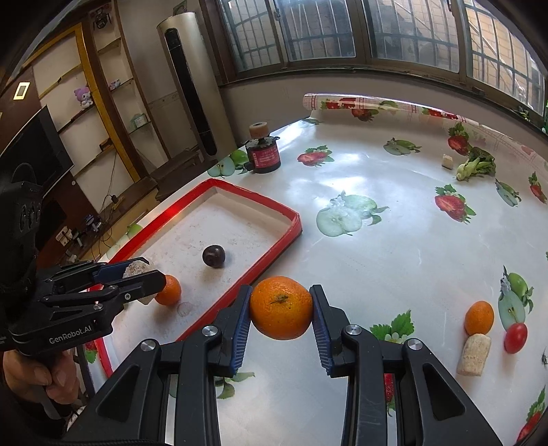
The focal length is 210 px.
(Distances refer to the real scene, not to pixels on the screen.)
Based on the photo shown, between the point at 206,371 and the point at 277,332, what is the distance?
5.0 cm

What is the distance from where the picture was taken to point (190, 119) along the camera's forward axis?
1599 millimetres

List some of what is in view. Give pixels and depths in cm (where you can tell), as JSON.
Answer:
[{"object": "fruit-printed tablecloth", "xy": [394, 247], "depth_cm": 21.8}, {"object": "red tomato", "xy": [515, 337]}]

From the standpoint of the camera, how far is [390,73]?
0.793 m

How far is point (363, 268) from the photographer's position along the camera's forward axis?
21.0 cm

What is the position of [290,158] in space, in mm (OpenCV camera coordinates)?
(22, -157, 406)

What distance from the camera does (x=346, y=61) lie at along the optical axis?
98.6cm

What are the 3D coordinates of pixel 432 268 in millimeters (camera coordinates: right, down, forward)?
(169, 35, 187)

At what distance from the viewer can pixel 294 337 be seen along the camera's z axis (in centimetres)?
10.2

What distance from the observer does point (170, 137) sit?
1.743m

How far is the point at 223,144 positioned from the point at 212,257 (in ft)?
6.308

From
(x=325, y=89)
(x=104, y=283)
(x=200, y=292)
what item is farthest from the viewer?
(x=325, y=89)

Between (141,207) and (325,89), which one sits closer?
(325,89)

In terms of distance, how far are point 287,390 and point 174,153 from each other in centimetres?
225.3

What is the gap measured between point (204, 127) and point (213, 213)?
1.729 metres

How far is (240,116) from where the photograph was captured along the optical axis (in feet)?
5.990

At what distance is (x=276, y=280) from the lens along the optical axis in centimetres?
11.2

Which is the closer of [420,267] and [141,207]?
[420,267]
